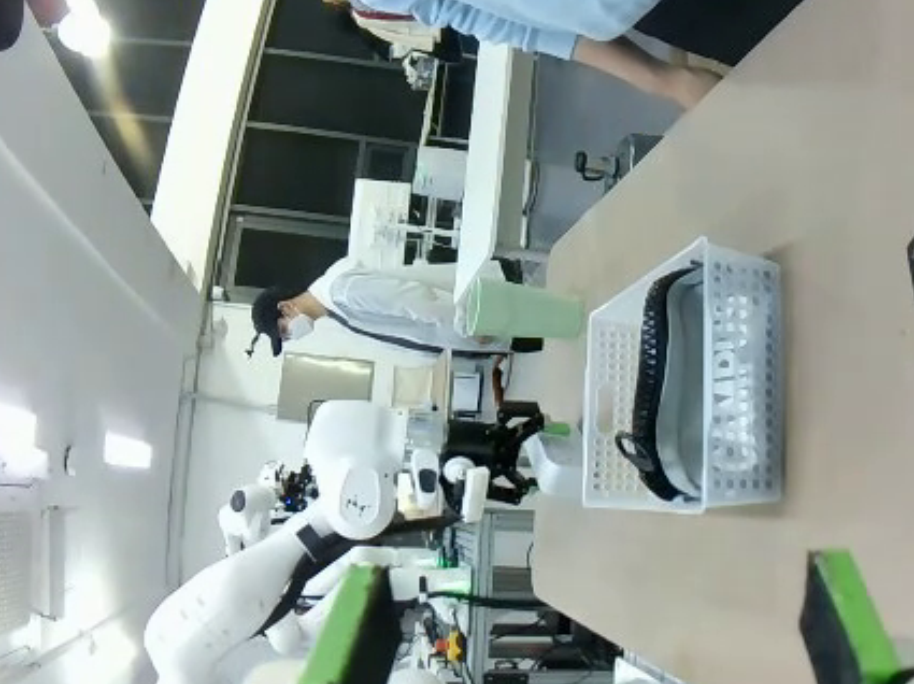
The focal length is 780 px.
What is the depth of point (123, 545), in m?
3.517
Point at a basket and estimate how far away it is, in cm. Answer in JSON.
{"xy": [740, 416], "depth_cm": 58.1}
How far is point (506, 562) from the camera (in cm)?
232.6
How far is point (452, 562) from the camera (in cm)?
242.6
